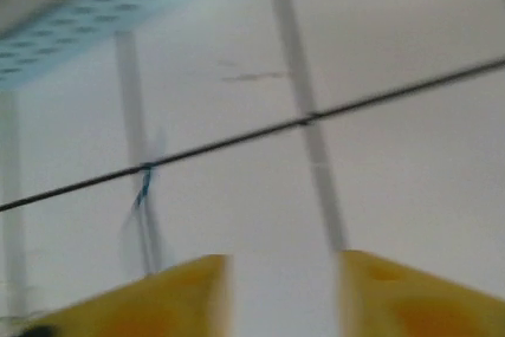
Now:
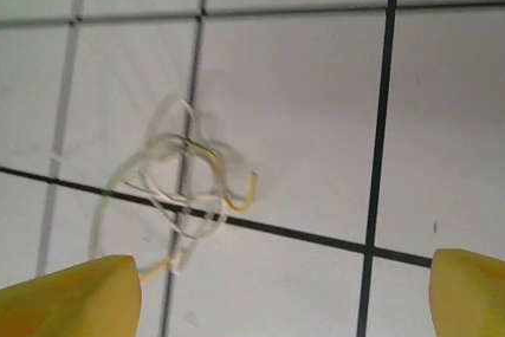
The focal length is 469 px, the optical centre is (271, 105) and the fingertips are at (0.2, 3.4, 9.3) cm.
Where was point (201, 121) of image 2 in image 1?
[26, 294]
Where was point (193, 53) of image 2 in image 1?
[8, 239]
